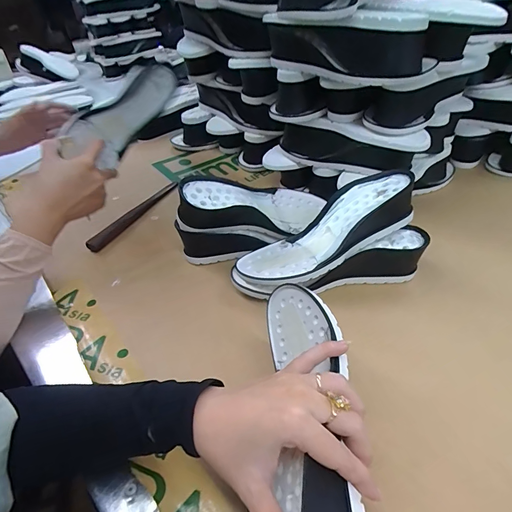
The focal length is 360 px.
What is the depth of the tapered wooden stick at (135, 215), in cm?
62.7
